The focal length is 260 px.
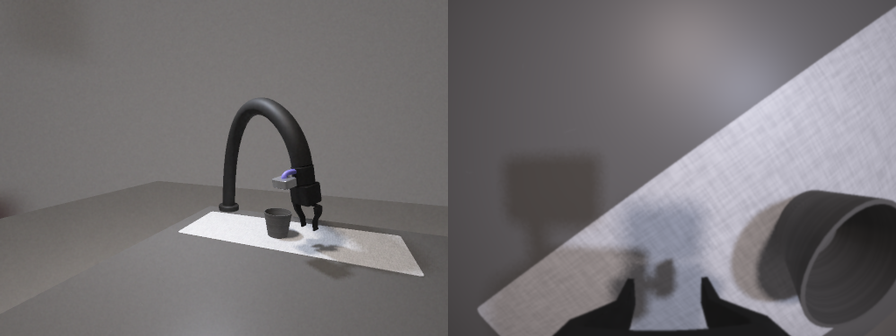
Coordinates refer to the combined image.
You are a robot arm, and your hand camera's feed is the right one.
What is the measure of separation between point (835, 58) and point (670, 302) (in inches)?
9.96

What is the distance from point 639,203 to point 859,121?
199mm

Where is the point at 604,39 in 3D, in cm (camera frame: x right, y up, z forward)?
(-5.1, 9.9, 17.7)

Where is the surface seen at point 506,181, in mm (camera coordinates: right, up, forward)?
(-146, -11, 195)

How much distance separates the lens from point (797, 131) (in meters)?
0.184

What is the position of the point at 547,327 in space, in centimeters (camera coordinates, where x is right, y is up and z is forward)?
(-13.3, -17.0, 21.8)

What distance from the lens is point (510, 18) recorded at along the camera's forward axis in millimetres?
173

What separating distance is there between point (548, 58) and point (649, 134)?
0.342 feet

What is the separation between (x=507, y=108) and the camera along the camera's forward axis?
7.30 inches

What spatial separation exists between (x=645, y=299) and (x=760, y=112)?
0.183 metres

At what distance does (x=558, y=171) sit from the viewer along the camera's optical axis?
19.3 cm

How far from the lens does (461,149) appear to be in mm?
191

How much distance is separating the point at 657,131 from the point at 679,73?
46mm

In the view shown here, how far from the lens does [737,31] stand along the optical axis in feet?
0.573

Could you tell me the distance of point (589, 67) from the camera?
7.11 inches

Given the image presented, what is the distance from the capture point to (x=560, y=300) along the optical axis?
211mm

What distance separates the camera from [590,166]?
192mm
